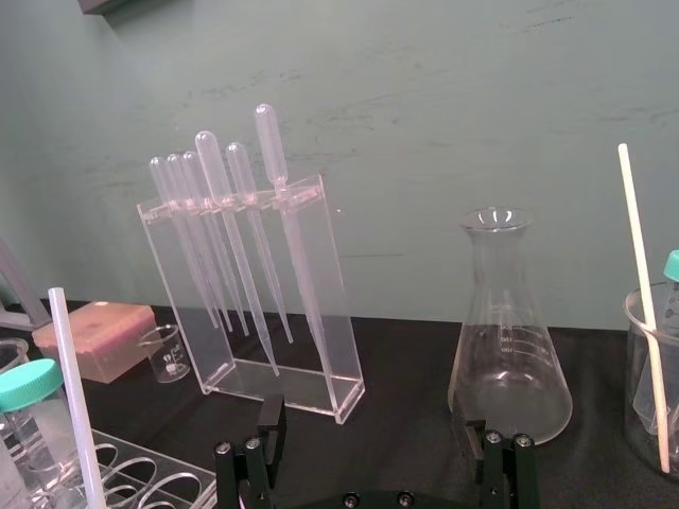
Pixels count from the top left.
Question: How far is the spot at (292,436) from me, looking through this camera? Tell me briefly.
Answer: About 32.4 centimeters from the camera.

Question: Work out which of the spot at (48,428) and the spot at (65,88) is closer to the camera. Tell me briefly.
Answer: the spot at (48,428)

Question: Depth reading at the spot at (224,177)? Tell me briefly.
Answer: I'd estimate 29.9 centimeters.

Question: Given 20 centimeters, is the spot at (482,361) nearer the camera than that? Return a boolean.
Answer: False

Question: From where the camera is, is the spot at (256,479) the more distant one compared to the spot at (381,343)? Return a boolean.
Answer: False

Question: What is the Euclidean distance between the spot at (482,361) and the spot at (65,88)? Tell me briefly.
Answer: Roughly 107.4 centimeters in a straight line.

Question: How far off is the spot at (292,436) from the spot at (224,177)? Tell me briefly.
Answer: I get 20.3 centimeters.

